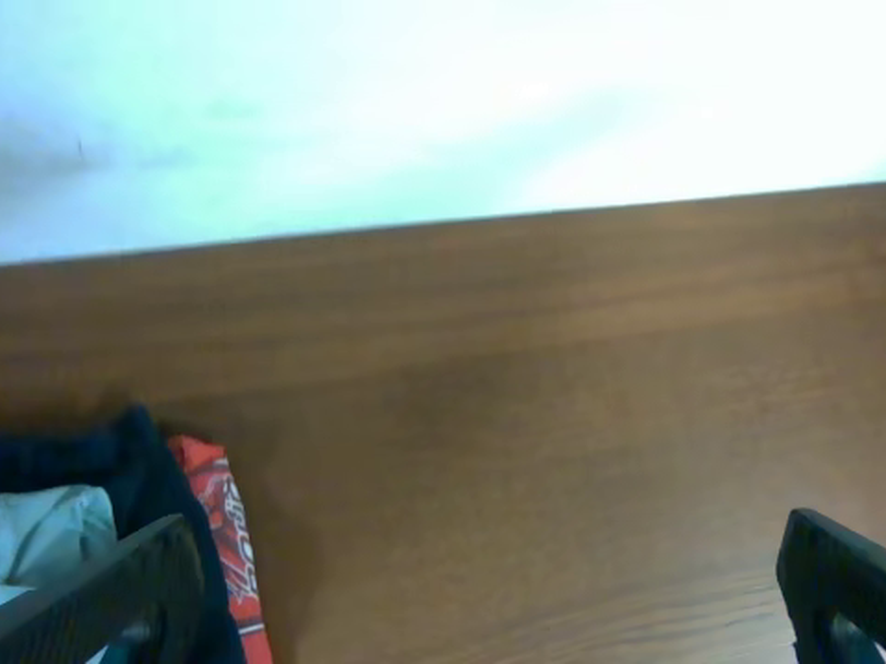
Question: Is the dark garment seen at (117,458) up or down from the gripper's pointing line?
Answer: down

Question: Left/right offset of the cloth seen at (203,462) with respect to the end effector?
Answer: 22.1 centimetres left

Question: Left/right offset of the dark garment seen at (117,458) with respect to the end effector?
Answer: 27.1 centimetres left

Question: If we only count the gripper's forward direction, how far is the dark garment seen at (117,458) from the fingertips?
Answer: 27.2 centimetres

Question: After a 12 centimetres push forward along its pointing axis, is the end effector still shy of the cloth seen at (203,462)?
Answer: yes

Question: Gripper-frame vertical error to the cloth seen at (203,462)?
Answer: 21.6 centimetres down

